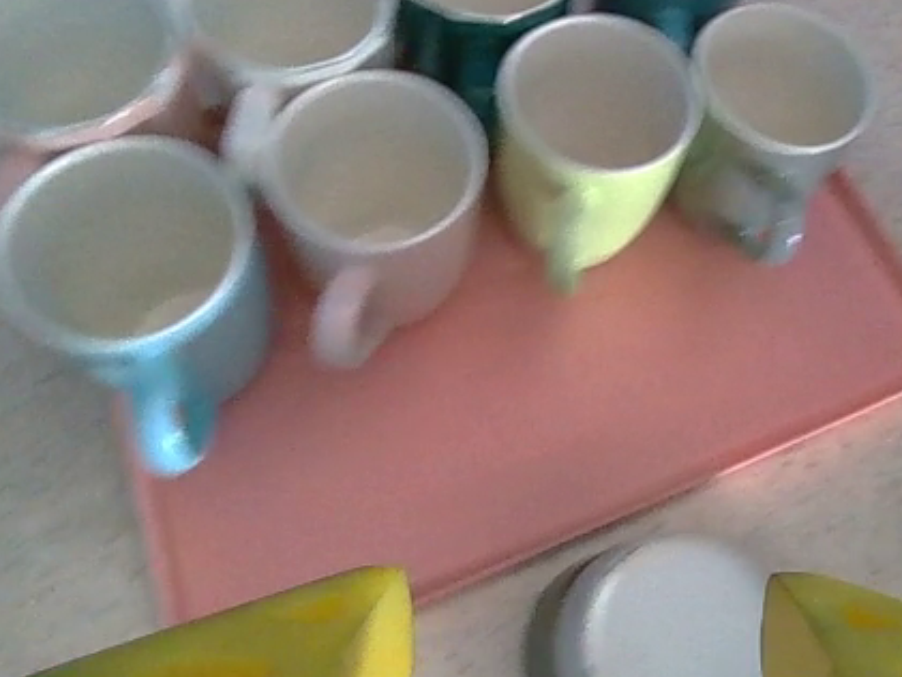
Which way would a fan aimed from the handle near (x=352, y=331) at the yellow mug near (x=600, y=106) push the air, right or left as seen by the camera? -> right
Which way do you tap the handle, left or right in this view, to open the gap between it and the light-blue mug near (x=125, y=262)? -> right
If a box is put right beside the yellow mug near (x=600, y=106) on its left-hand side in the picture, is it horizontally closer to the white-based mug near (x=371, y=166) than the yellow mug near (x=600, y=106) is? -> yes
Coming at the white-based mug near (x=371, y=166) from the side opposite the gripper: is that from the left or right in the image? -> left
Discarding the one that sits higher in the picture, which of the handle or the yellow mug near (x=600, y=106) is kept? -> the handle
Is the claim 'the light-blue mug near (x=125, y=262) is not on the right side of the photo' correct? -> yes
